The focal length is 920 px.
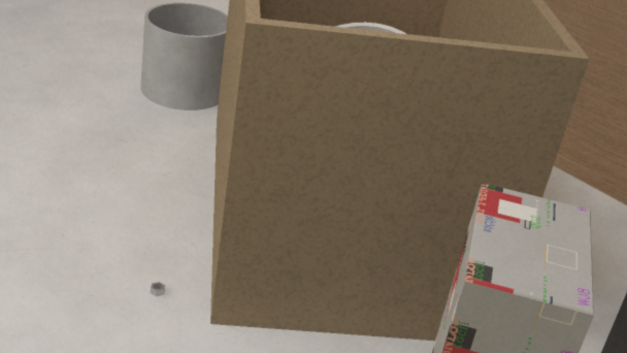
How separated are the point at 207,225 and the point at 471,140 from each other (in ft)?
0.82

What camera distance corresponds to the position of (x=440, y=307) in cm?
63.3

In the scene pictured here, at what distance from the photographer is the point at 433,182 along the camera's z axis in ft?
1.90

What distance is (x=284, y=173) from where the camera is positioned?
22.40 inches

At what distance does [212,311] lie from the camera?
0.62 metres

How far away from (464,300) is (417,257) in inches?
6.98

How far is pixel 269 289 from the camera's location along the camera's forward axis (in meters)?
0.61

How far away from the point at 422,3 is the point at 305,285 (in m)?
0.33

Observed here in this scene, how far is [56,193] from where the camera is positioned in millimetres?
734

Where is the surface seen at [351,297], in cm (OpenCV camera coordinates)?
(2.5, 8.2, 62.4)

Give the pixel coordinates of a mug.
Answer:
[183,58]

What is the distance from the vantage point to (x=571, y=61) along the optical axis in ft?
1.78

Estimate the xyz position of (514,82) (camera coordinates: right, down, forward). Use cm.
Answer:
(11.7, -5.5, 54.8)

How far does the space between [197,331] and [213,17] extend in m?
0.40

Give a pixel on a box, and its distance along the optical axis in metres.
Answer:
[506,333], 0.436 metres

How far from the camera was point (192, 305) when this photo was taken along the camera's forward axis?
64.1 centimetres
